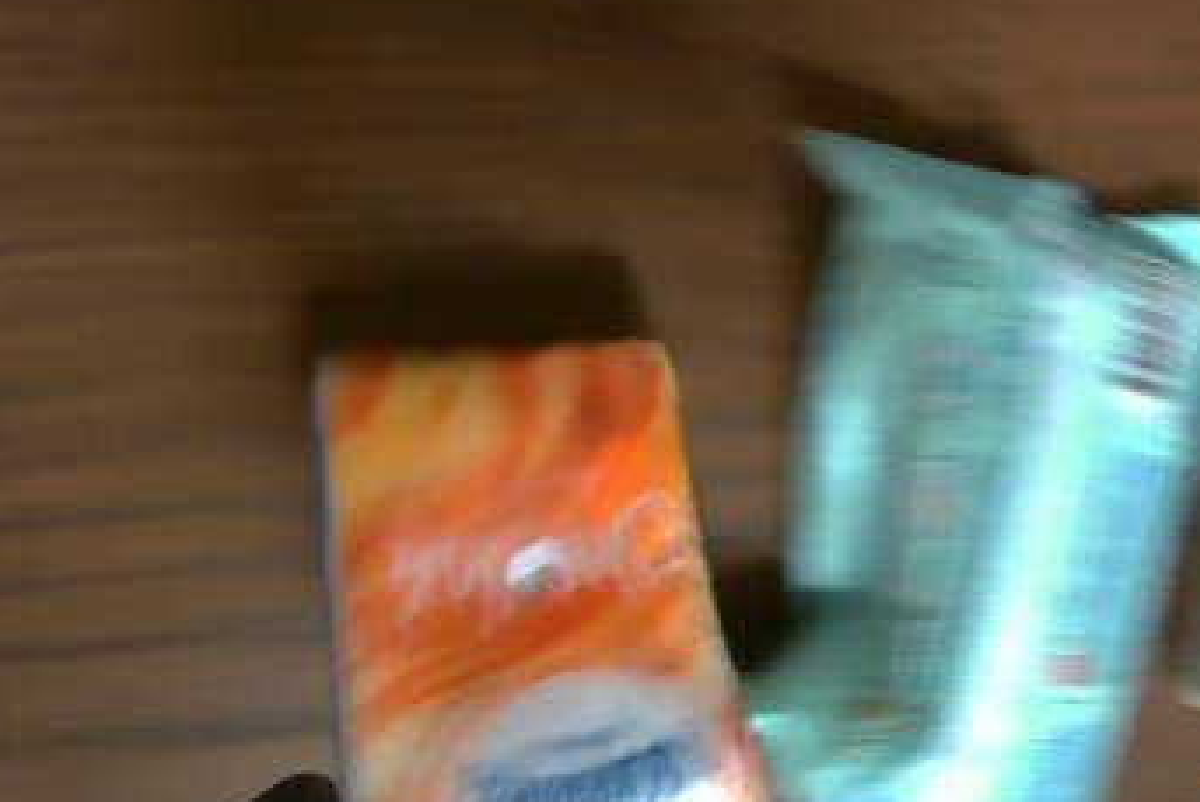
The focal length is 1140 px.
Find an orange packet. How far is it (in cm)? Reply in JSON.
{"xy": [551, 754], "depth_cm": 15.4}
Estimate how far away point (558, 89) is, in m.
0.191
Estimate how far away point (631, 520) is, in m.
0.164
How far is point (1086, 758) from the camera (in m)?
0.194
